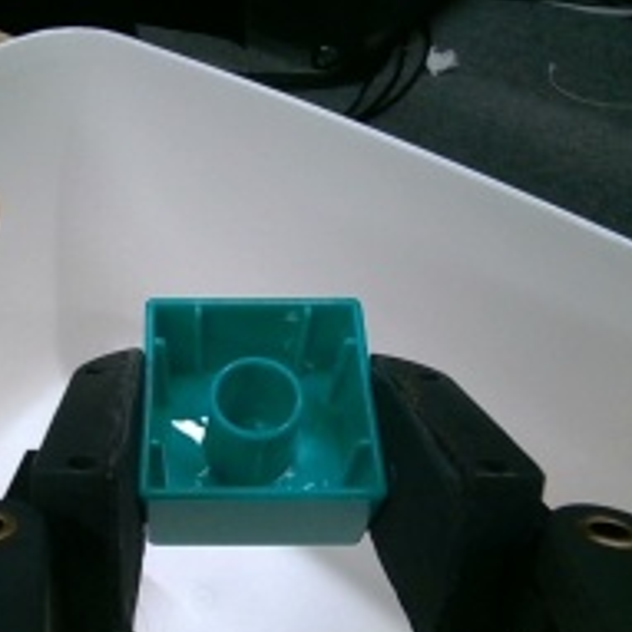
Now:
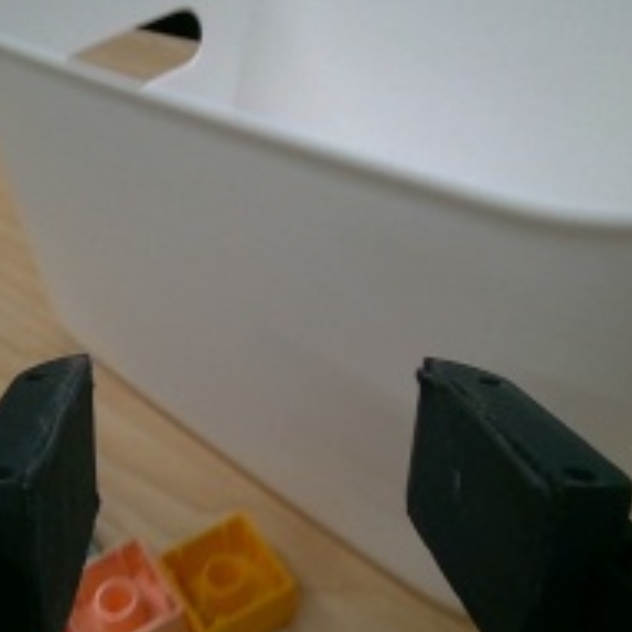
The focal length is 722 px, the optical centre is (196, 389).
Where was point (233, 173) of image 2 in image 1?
out of view
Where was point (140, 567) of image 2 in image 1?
out of view
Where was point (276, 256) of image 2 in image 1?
out of view
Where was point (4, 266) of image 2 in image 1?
out of view
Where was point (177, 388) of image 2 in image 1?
out of view
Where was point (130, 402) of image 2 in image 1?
out of view
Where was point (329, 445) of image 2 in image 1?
out of view
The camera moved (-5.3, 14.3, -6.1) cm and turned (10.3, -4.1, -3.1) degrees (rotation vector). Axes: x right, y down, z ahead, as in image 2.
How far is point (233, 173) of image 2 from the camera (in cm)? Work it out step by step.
Match in image 1: out of view, so can't triangulate
Depth: about 16.1 cm
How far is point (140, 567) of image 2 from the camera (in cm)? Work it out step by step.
Match in image 1: out of view, so can't triangulate
Depth: about 22.8 cm
